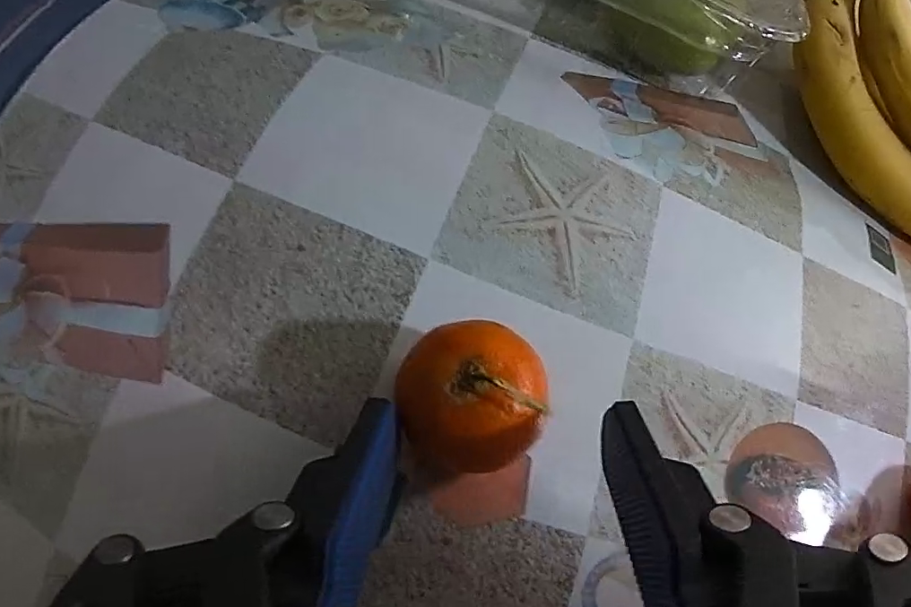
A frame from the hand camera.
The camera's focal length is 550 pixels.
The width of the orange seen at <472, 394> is 3.5 centimetres.
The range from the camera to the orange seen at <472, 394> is 11.6 centimetres.
